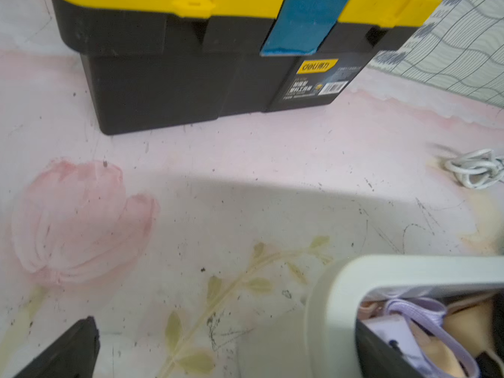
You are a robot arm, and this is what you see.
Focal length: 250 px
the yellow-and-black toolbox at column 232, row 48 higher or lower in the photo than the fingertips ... higher
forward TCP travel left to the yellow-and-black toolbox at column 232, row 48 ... 0.163 m
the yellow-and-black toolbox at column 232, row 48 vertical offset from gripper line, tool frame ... 0.091 m up
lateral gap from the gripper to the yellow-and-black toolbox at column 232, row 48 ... 0.013 m to the right
